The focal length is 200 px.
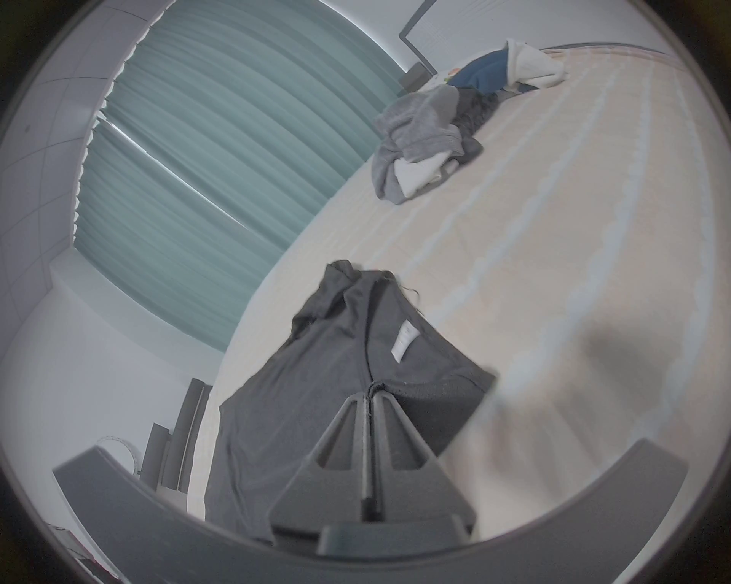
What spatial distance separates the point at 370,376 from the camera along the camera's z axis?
0.169 m

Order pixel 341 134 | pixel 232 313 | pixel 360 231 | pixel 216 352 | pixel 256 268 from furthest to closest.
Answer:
pixel 216 352
pixel 232 313
pixel 256 268
pixel 341 134
pixel 360 231

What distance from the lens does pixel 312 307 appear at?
0.881 ft

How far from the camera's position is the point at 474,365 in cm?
11.2

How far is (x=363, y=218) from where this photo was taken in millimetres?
416

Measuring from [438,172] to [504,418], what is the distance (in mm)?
295

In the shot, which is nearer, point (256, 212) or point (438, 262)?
point (438, 262)

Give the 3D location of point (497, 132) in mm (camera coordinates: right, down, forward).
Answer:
(214, -258, 223)

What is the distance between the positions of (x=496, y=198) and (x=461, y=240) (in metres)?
0.062

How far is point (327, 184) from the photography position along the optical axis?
4.459ft

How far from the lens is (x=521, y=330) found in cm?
10.1

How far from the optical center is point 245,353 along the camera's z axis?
1.868 ft

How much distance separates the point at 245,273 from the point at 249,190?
73.2 cm

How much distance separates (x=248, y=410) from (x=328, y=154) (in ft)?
5.020

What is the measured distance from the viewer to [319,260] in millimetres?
491

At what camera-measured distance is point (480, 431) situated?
3.43 inches

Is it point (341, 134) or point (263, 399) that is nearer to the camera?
point (263, 399)

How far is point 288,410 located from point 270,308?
0.474 metres

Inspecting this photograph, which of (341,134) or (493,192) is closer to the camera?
(493,192)

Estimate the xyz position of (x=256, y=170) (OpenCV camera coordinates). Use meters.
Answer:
(-0.792, -0.890, 1.185)

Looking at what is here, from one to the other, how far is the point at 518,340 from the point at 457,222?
141 millimetres

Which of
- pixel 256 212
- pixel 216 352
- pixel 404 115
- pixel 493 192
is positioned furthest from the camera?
pixel 216 352

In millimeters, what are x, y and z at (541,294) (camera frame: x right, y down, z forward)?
(113, 2, 100)
